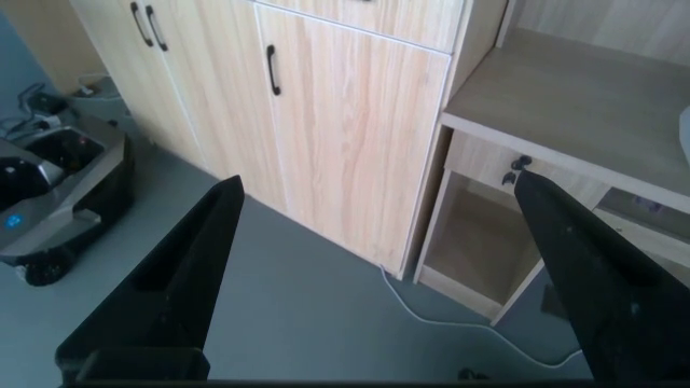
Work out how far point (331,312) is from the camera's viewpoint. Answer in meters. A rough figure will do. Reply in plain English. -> The camera is 1.02m from point (331,312).
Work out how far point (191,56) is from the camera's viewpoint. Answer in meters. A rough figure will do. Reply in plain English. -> The camera is 0.89m from point (191,56).
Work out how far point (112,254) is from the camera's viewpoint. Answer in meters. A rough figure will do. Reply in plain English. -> The camera is 1.13m from point (112,254).
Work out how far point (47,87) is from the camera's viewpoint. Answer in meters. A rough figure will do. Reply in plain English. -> The camera is 1.62m from point (47,87).
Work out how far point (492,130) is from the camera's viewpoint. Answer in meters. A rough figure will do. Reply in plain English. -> The camera is 0.60m from point (492,130).
